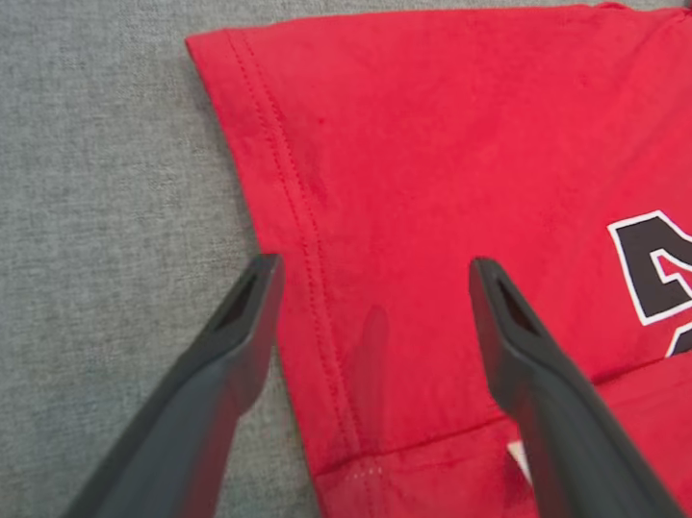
Query: Tell me the distance from the camera to the surface at 630,101. (Unit: cm)
Result: Depth: 20.6 cm.
Query: how far between the surface at 414,413 and the garment at 517,127
(Unit: cm)
Result: It comes to 11.8 cm.
Query: Measure the straight-line distance from the surface at 443,109 to the surface at 662,128. (Unit: cm)
Result: Straight line: 11.3 cm.
